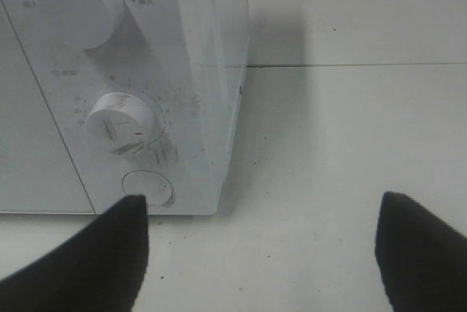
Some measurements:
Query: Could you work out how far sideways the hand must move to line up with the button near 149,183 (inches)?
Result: 2.9 left
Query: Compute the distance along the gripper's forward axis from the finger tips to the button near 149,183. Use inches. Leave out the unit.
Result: 6.1
